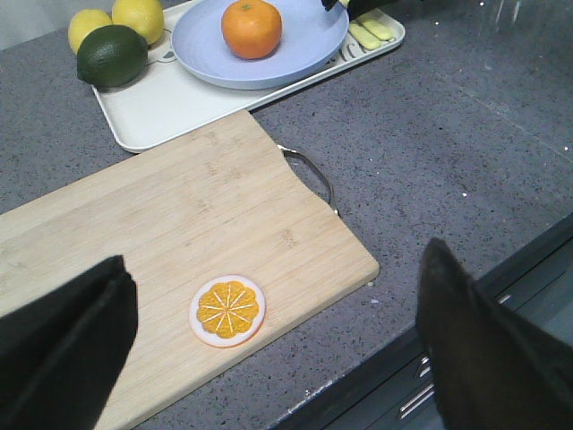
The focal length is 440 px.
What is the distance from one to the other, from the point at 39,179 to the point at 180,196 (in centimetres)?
16.8

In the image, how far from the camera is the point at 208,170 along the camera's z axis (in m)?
0.43

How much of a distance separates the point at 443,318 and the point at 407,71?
1.567 ft

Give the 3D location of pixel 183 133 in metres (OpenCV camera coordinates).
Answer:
(-0.110, -0.066, 0.466)

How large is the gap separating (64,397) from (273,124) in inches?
16.78

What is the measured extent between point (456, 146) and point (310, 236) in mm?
185

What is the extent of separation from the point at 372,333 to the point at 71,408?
10.98 inches

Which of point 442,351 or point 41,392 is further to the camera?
point 442,351

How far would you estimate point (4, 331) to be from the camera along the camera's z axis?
0.07 metres

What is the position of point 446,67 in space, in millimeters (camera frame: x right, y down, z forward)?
(188, -150, 522)

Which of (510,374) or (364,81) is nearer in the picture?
(510,374)

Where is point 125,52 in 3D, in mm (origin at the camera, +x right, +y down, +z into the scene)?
(-188, -166, 514)

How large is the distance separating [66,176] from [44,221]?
0.07 metres

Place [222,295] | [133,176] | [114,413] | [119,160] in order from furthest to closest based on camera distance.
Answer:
[119,160], [133,176], [222,295], [114,413]

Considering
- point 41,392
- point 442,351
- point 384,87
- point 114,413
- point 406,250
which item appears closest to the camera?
point 41,392

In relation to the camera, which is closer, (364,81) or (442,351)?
(442,351)

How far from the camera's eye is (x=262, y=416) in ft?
0.99

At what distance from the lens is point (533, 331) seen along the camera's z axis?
75 mm

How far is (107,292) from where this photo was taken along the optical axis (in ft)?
0.29

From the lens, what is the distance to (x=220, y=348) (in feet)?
1.04

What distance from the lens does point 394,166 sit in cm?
43.2

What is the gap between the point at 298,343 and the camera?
331mm

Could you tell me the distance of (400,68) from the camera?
52.8cm
